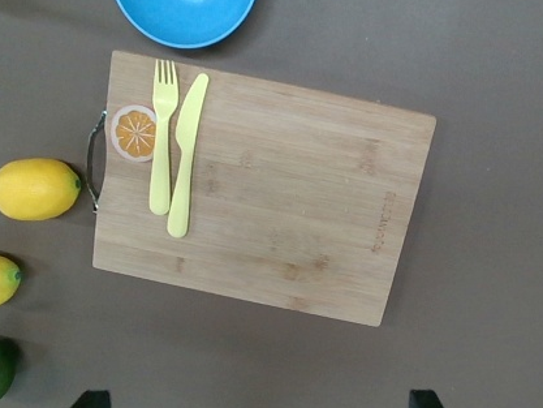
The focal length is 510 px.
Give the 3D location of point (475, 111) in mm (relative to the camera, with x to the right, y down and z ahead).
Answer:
(207, -93, 501)

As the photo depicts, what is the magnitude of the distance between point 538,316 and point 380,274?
0.616 ft

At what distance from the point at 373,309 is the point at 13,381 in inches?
17.60

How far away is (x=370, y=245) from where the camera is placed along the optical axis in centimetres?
53.7

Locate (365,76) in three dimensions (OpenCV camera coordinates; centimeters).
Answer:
(9.4, -12.8, 50.3)

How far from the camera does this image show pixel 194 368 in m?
0.60

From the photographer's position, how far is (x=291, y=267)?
551 mm

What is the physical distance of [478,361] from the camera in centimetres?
57.1

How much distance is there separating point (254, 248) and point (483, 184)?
0.25 meters

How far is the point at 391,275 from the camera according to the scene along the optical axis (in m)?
0.54

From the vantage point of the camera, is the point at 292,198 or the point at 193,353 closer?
the point at 292,198

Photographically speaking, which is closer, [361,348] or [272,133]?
[272,133]

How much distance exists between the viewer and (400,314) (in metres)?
0.56

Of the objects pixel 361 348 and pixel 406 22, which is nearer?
pixel 406 22

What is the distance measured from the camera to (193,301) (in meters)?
0.58

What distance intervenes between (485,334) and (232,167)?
34.1 cm

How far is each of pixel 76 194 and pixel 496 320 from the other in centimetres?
48.0

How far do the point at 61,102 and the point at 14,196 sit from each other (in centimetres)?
10.8

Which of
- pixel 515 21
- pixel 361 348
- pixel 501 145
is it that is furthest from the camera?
pixel 361 348

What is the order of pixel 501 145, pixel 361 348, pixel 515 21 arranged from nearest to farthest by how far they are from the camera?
pixel 515 21 < pixel 501 145 < pixel 361 348

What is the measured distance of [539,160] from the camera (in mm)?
508

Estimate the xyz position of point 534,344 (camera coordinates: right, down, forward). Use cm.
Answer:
(30.1, 16.1, 55.9)

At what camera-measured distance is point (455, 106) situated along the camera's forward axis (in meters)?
0.50
